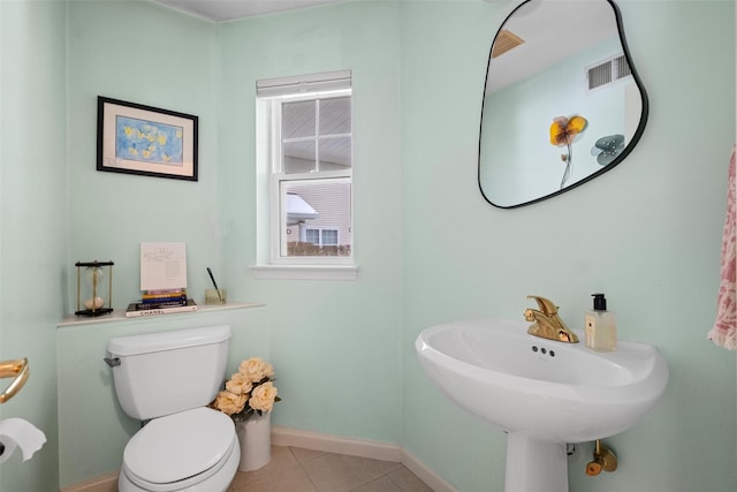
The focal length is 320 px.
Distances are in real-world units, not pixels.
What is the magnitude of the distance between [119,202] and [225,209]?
0.50 metres

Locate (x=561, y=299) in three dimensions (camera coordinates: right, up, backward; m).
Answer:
(0.60, -0.17, -1.01)

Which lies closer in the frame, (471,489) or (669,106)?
(669,106)

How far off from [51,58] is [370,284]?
5.63 feet

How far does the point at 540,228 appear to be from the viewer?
42.2 inches

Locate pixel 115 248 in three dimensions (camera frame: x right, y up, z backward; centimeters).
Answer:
(-130, -1, -167)

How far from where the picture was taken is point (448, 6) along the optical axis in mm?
1408

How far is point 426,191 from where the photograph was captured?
1507 millimetres

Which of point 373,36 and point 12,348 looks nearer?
point 12,348

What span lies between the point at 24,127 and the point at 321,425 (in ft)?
5.94

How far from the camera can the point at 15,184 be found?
1.06 metres

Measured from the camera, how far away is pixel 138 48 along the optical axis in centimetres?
173

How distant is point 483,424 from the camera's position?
1.25 metres

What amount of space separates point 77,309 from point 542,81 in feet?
7.18

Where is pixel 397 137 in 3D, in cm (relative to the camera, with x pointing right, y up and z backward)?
(15, 56, -168)

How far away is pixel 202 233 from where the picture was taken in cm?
189

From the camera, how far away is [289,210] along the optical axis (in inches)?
75.7

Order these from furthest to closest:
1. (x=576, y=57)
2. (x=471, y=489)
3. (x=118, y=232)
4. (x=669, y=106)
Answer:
(x=118, y=232) → (x=471, y=489) → (x=576, y=57) → (x=669, y=106)

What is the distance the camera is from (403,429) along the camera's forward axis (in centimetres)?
167

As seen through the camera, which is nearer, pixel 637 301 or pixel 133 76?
pixel 637 301

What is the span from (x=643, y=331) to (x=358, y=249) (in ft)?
3.88

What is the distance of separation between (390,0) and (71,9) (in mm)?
1575

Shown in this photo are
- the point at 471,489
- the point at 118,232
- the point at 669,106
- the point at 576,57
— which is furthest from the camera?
the point at 118,232
